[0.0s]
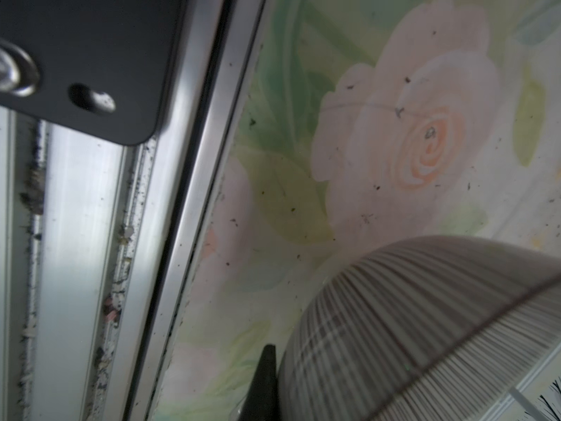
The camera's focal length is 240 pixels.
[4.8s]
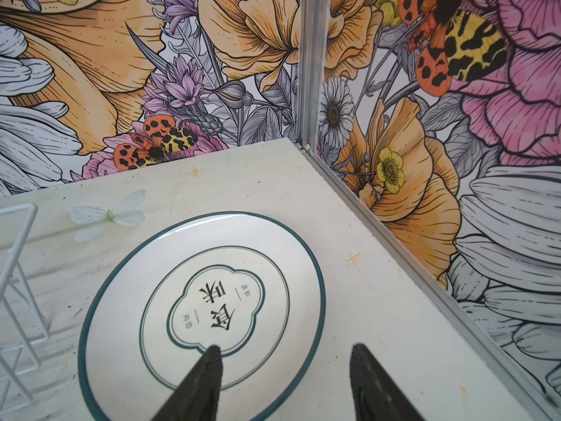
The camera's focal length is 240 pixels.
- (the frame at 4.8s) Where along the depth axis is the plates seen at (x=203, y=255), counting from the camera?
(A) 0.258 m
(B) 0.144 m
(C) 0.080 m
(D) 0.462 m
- A
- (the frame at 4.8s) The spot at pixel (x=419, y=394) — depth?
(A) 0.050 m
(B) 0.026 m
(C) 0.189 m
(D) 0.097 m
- C
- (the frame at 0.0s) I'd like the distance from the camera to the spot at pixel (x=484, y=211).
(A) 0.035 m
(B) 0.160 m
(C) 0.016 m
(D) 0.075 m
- B
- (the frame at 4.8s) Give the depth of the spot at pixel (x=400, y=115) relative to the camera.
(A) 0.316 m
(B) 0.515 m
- A
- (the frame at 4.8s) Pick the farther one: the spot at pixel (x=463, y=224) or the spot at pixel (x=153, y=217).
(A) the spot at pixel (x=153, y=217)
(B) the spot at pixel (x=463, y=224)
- A
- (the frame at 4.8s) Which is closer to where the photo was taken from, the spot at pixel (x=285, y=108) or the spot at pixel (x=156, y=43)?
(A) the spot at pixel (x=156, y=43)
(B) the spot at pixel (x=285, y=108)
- A
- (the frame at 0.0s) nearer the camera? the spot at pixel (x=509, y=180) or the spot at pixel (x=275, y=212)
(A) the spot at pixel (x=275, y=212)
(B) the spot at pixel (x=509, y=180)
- A
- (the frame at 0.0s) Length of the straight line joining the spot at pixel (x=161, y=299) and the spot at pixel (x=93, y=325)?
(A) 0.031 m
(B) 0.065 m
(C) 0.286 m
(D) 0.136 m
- A
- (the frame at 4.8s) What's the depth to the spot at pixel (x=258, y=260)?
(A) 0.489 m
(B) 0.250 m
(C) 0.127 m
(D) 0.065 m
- B
